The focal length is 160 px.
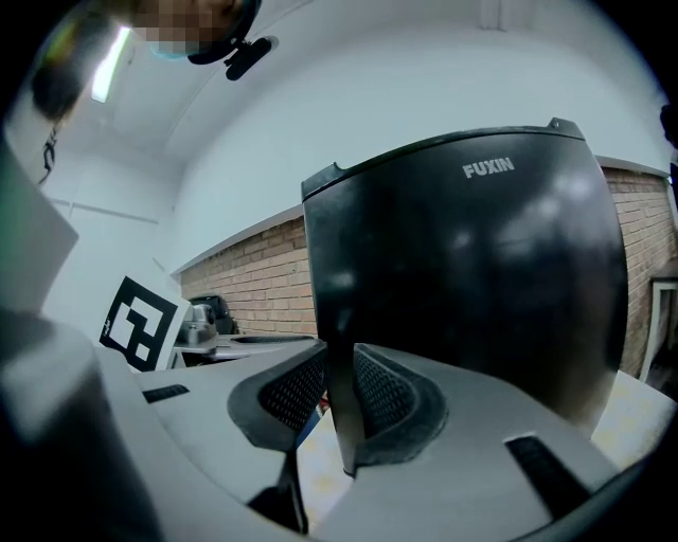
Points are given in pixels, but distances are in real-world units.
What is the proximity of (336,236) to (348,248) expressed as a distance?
0.020 meters

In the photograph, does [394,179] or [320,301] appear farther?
[320,301]

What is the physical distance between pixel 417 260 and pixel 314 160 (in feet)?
2.257

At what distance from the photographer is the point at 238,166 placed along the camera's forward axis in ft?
2.866

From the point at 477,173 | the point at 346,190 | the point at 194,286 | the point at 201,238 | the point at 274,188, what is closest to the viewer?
the point at 477,173

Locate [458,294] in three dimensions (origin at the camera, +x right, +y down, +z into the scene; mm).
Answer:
(101, 24, 117)

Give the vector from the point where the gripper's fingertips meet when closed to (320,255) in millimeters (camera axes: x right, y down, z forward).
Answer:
(-15, -65, 76)

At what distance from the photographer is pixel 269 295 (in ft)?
2.825

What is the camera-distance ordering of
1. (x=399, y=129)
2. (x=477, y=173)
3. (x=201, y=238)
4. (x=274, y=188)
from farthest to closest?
(x=201, y=238) > (x=274, y=188) > (x=399, y=129) > (x=477, y=173)

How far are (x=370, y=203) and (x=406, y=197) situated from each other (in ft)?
0.118

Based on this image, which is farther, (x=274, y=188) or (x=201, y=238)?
(x=201, y=238)

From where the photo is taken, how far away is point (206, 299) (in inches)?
38.24

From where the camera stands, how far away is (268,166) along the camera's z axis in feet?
2.425

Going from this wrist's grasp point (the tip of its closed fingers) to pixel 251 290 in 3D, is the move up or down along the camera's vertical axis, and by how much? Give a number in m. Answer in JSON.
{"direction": "down", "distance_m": 0.099}

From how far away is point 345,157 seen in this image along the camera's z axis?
55.6cm

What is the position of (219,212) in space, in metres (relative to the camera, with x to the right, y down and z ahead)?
(-0.823, -0.372, 0.921)

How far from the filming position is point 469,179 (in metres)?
0.111

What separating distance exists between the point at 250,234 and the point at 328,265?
34.11 inches

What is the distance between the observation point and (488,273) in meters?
0.106

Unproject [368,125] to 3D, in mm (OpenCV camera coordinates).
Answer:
(115, -574, 523)

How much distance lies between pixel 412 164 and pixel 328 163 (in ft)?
1.850

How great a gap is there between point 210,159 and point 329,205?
1.880 metres

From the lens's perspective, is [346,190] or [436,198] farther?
[346,190]

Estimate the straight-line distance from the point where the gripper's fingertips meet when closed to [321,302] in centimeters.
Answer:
7.7

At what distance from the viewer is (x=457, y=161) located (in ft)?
0.377

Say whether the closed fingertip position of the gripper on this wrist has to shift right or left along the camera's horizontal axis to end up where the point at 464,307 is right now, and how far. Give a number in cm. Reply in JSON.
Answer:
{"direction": "right", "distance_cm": 11.3}

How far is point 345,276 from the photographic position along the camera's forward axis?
0.548 feet
